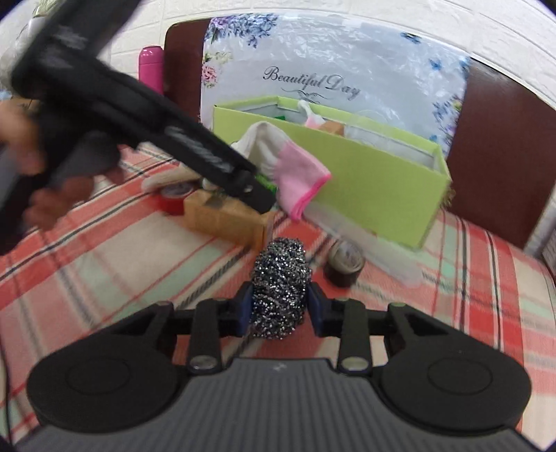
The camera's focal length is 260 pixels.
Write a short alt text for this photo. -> A black gripper reaches over a striped tablecloth scattered with small items in front of a green box.
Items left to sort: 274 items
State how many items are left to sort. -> 274 items
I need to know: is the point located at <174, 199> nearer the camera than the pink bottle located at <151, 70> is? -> Yes.
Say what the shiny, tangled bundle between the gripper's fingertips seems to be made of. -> Thin metal strands
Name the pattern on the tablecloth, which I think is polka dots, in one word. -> Stripes
